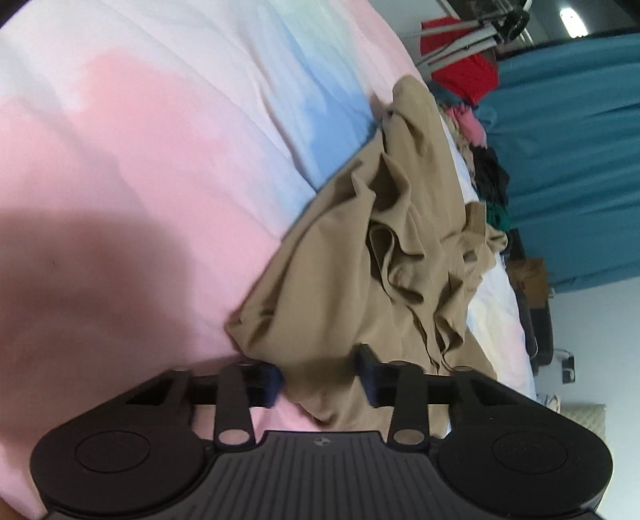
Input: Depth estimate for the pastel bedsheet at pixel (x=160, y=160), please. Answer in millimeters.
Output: It's about 129 mm away.
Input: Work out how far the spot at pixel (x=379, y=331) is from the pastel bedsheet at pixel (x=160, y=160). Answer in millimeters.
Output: It's about 156 mm.
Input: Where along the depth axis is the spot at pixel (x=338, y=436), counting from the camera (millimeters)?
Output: Around 64 mm.
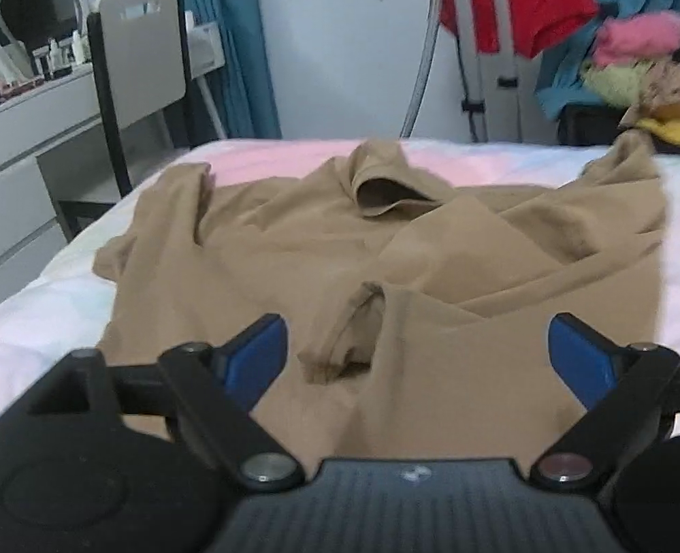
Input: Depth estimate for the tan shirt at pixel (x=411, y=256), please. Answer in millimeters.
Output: It's about 314 mm away.
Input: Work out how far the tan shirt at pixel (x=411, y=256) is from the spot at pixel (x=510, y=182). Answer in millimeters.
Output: It's about 177 mm.
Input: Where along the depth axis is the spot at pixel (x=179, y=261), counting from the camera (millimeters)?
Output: Around 403 mm.
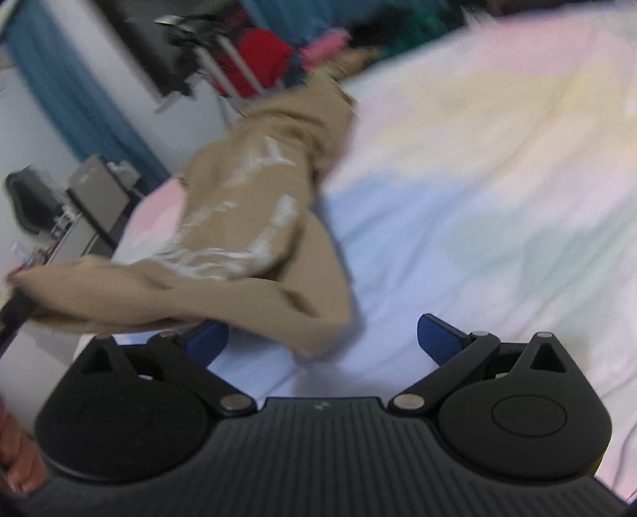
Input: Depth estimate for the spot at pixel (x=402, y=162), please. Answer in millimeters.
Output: It's about 295 mm away.
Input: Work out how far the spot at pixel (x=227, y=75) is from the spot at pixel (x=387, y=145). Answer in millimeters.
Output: It's about 1121 mm.
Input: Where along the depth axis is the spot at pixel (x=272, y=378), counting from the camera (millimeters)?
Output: Around 205 mm.
